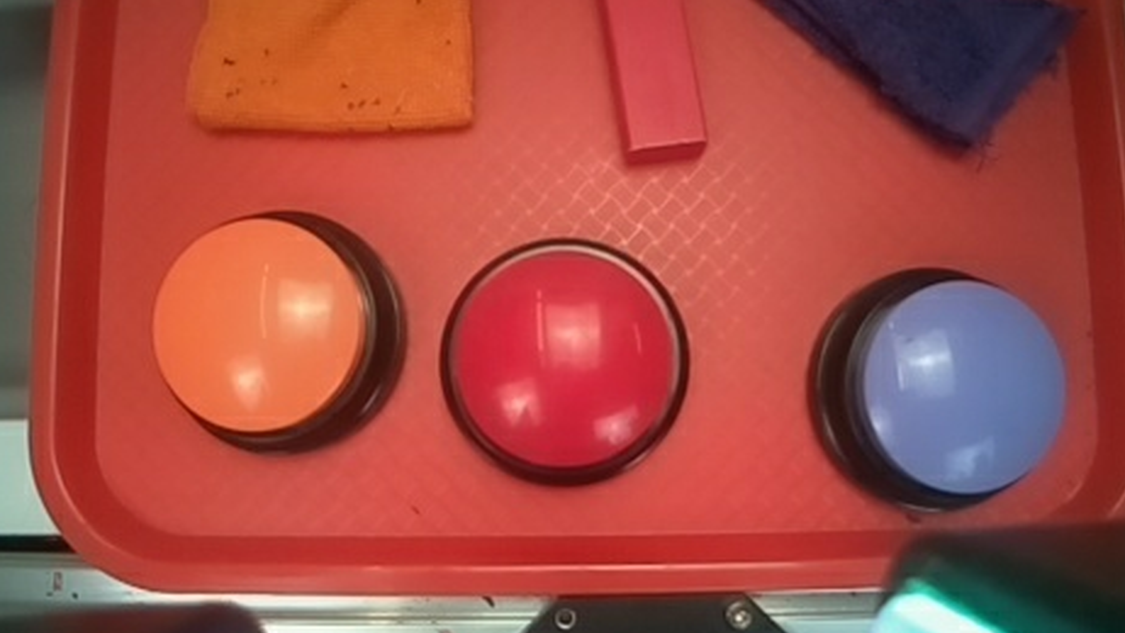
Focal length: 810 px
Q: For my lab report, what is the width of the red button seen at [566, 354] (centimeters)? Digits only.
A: 7.8
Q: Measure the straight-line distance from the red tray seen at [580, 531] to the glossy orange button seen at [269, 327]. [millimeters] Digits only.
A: 125
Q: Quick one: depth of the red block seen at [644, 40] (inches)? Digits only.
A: 11.1
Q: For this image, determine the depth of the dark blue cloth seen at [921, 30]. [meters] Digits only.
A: 0.283
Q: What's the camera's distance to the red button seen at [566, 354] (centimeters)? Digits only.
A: 25.6
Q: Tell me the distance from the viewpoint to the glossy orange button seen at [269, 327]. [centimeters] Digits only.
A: 25.7
